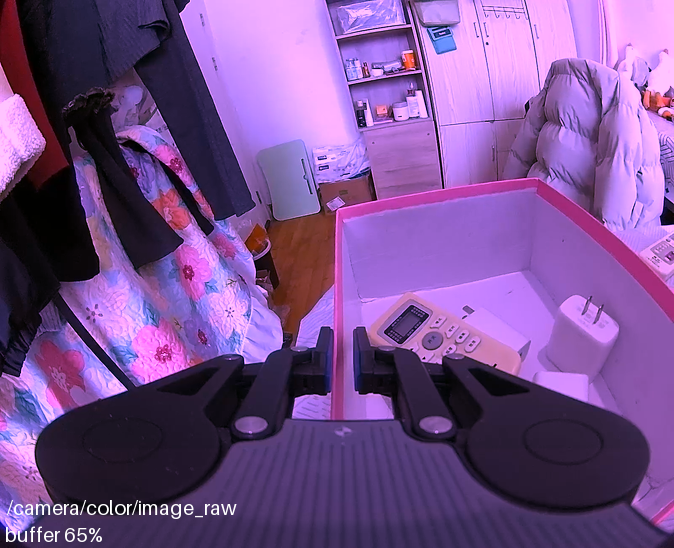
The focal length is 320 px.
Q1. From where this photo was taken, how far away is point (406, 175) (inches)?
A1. 76.3 in

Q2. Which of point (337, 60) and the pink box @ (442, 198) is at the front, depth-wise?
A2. The pink box @ (442, 198)

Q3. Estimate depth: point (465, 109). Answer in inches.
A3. 64.8 in

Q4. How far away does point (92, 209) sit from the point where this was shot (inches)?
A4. 19.4 in

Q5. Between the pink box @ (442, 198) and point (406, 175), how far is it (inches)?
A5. 69.7 in

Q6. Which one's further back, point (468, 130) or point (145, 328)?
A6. Point (468, 130)

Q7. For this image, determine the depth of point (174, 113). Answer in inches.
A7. 27.0 in

